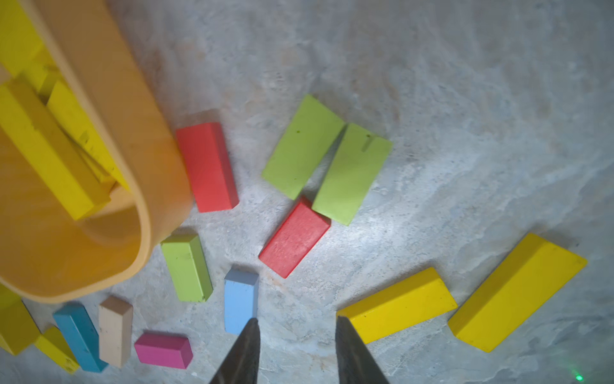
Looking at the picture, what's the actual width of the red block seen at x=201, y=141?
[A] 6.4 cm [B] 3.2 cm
B
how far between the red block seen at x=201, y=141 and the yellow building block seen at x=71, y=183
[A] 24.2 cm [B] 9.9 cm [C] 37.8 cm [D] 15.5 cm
B
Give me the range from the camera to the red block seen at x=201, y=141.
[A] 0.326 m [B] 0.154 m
B
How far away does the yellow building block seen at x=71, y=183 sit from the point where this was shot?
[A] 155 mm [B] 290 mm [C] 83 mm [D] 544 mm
A
